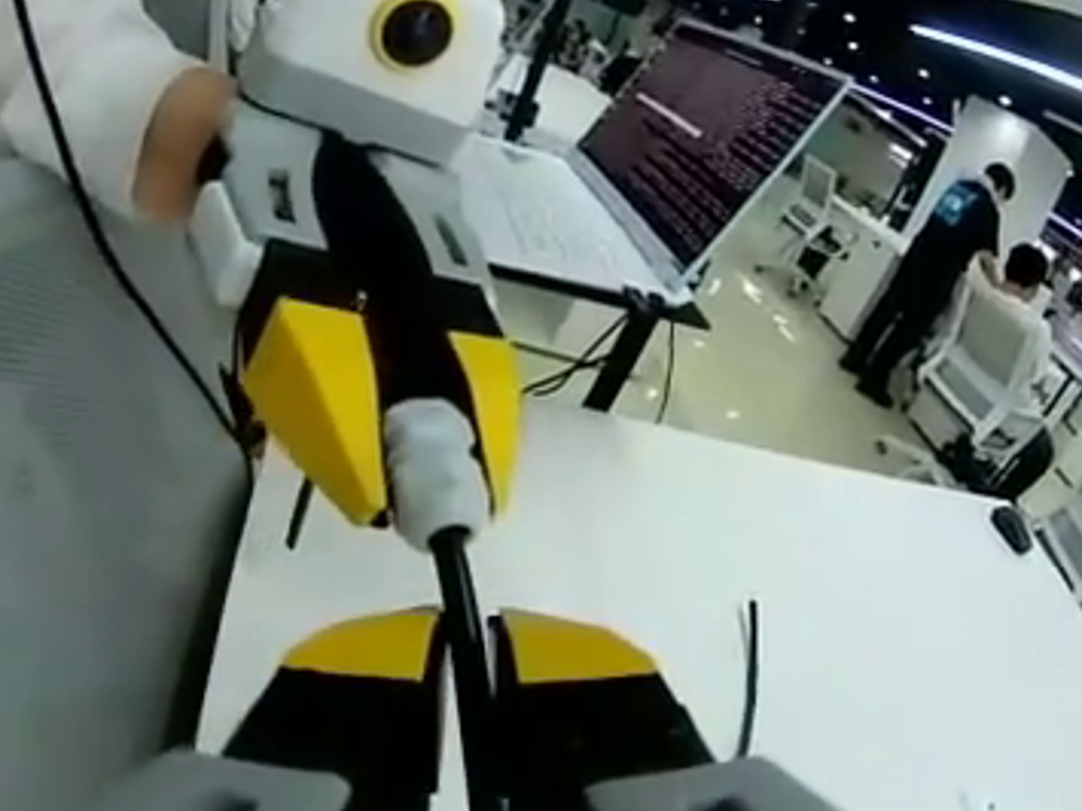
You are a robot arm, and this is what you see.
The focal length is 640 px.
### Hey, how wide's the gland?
19 millimeters

